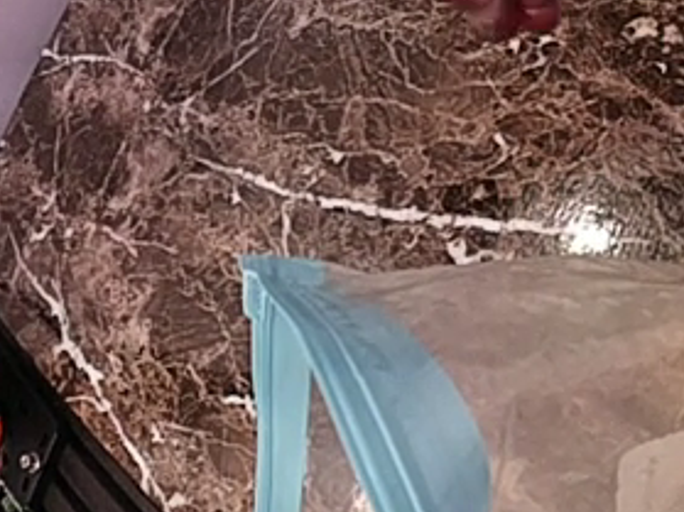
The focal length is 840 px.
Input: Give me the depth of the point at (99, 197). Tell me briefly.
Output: In camera coordinates, the point at (99, 197) has a depth of 55.4 cm.
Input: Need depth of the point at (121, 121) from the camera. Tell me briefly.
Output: Seen from the camera, the point at (121, 121) lies at a depth of 56.4 cm.
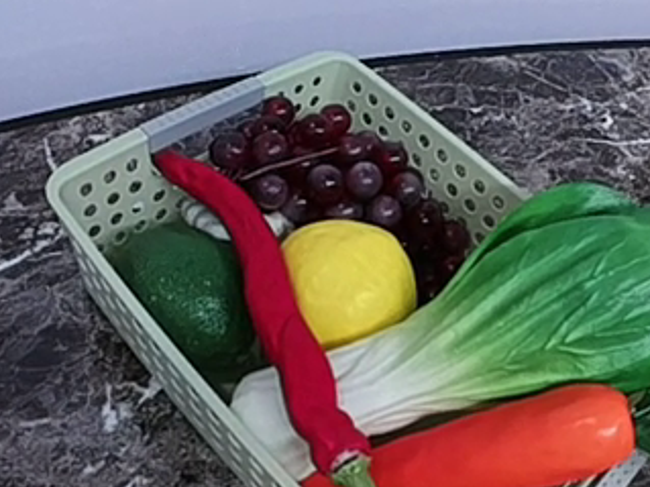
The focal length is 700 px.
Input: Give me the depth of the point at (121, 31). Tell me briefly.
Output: In camera coordinates, the point at (121, 31) has a depth of 49.0 cm.
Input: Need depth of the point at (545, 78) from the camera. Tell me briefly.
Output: Seen from the camera, the point at (545, 78) lies at a depth of 60.2 cm.
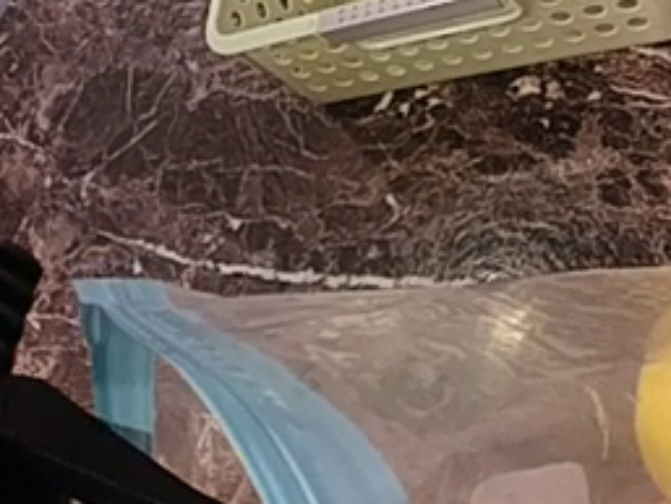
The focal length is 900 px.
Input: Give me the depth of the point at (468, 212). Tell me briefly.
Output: In camera coordinates, the point at (468, 212) has a depth of 39.7 cm.
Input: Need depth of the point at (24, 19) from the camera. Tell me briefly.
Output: Seen from the camera, the point at (24, 19) lies at a depth of 67.6 cm.
